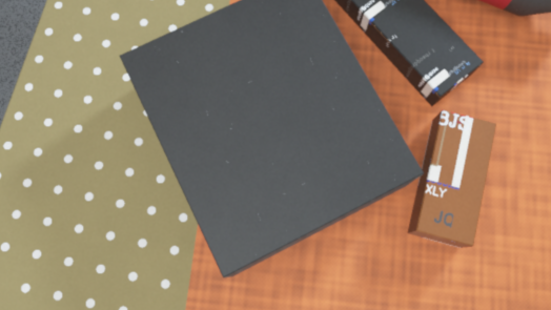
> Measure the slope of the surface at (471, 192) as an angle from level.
Roughly 0°
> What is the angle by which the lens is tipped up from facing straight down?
Roughly 13°
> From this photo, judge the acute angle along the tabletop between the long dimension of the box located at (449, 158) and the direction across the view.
Roughly 74°
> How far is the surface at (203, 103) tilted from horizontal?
Roughly 0°
